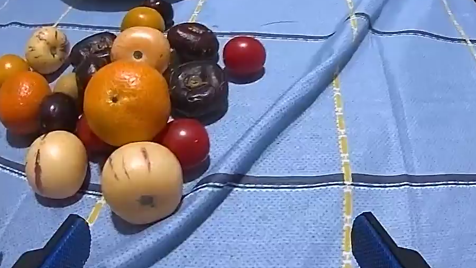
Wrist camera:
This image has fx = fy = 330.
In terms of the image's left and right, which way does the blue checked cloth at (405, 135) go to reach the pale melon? left
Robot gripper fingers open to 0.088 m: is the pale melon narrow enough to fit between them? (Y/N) Y
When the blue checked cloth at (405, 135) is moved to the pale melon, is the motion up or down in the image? down
